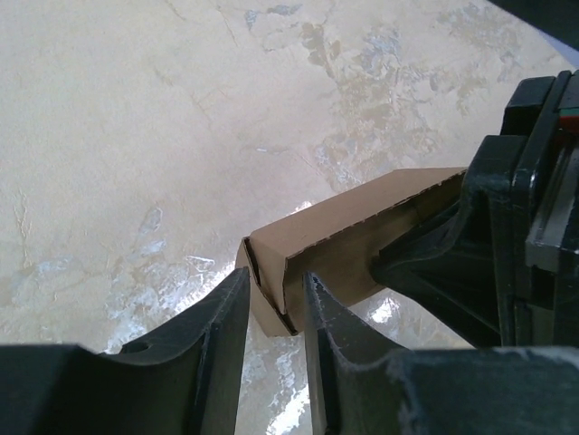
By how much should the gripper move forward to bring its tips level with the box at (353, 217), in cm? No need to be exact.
3 centimeters in the pointing direction.

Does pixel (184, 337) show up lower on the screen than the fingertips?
Yes.

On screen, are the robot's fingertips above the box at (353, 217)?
No.

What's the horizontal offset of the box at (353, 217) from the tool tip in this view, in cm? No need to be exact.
About 4 centimeters right, I think.

